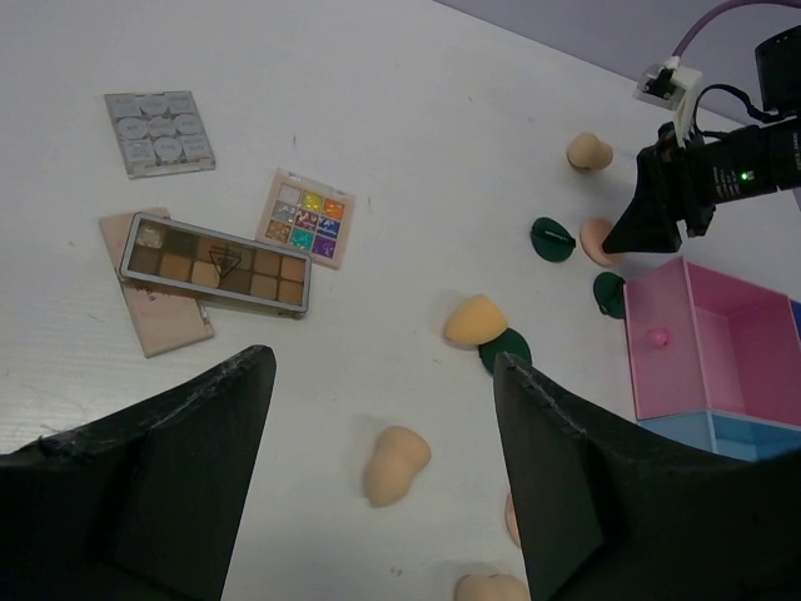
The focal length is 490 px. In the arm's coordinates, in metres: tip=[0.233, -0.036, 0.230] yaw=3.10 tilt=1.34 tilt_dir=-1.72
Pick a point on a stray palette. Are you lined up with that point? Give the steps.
Stray palette: at (168, 253)
Where the gripper would land if lowered vertically: (263, 453)
Error right in the picture: about -0.084 m
Error up in the picture: about 0.127 m
Picture right, in the arm's axes = (cos(yaw), sin(yaw)) = (cos(3.10), sin(3.10)) = (-0.999, 0.042)
Picture up, in the arm's axes = (-sin(yaw), cos(yaw)) = (-0.042, -0.999)
Move = error right * picture right + error up * picture up = -0.084 * (-0.999, 0.042) + 0.127 * (-0.042, -0.999) = (0.079, -0.130) m
Target = tip + move = (0.233, -0.036) + (0.079, -0.130) = (0.312, -0.166) m
Distance to move = sqrt(0.079^2 + (-0.130)^2) = 0.152 m
Lined up (within 0.02 m)? 0.152 >= 0.02, so no
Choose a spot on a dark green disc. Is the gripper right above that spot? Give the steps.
Dark green disc: at (607, 287)
Where the gripper would land if lowered vertically: (263, 453)
Error right in the picture: about 0.337 m
Error up in the picture: about 0.192 m
Picture right, in the arm's axes = (cos(yaw), sin(yaw)) = (cos(3.10), sin(3.10)) = (-0.999, 0.042)
Picture up, in the arm's axes = (-sin(yaw), cos(yaw)) = (-0.042, -0.999)
Move = error right * picture right + error up * picture up = 0.337 * (-0.999, 0.042) + 0.192 * (-0.042, -0.999) = (-0.345, -0.178) m
Target = tip + move = (0.233, -0.036) + (-0.345, -0.178) = (-0.112, -0.214) m
Distance to move = sqrt((-0.345)^2 + (-0.178)^2) = 0.388 m
Lined up (within 0.02 m)? 0.388 >= 0.02, so no
